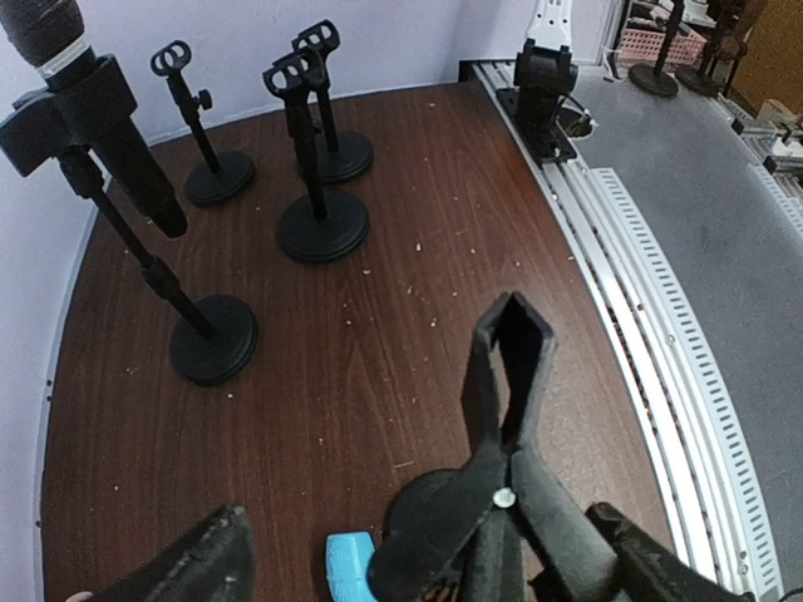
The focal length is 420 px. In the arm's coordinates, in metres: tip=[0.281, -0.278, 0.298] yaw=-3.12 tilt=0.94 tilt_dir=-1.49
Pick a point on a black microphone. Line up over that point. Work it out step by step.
Black microphone: pixel (75, 75)
Spot straight below the gripper: (417, 532)
Gap right in the image ≈ -0.192 m
Gap up in the image ≈ 0.197 m
Image right, in the arm's axes = (cos(yaw), sin(yaw)) = (cos(-3.12), sin(-3.12)) = (-1.000, -0.022)
Image up, in the arm's axes = (-sin(yaw), cos(yaw)) = (0.022, -1.000)
Move = gap right × image right + gap up × image up = -0.192 × (-1.000, -0.022) + 0.197 × (0.022, -1.000) = (0.196, -0.193) m
Goal = tip + move = (0.281, -0.278) + (0.196, -0.193) = (0.477, -0.471) m
Distance to move = √(0.196² + (-0.193)²) = 0.275 m
Lined up already (within 0.02 m)? 0.275 ≥ 0.02, so no
